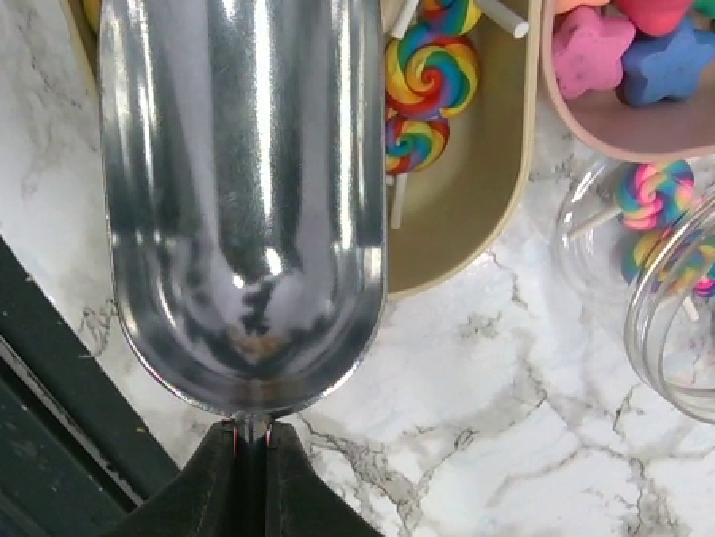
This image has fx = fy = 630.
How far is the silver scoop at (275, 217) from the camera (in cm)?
12.7
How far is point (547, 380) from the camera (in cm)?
26.1
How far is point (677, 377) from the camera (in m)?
0.264
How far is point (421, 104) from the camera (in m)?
0.171
